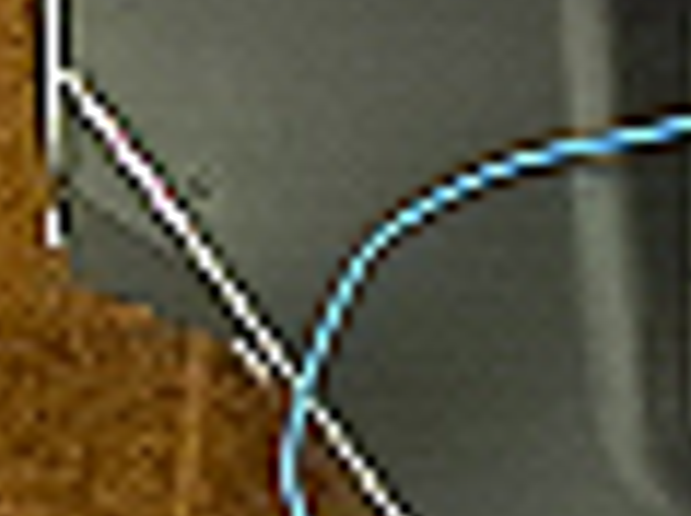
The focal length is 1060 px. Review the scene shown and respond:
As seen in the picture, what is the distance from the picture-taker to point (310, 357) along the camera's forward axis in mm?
381

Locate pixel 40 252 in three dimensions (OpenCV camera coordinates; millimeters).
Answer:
(-184, -3, 683)

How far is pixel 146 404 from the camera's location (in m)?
0.700

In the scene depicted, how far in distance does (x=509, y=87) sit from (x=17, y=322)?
16.05 inches

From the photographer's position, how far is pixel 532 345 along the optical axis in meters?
0.391

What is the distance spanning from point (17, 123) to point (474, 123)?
0.373 meters

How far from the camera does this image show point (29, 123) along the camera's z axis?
67.3 cm

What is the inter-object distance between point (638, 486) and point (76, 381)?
0.409 meters

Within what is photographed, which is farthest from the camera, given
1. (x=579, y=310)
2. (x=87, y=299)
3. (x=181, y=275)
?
(x=87, y=299)

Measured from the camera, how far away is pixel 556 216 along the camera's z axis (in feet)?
1.272

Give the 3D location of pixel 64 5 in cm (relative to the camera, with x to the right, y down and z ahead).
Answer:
(-9.6, -8.7, 38.6)

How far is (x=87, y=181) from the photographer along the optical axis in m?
0.398

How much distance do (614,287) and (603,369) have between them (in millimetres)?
31

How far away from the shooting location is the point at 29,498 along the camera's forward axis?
700 millimetres

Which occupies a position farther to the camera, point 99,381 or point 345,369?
point 99,381

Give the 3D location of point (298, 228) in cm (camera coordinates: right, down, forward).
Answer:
(-1.6, -1.0, 39.0)

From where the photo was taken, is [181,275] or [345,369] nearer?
[345,369]

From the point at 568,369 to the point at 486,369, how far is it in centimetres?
3.1

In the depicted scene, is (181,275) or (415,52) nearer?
(415,52)

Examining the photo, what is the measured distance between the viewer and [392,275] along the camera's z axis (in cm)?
39.0

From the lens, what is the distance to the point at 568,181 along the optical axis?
38.7 cm

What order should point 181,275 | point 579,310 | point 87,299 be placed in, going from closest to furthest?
point 579,310 < point 181,275 < point 87,299

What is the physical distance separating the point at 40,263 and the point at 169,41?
330mm
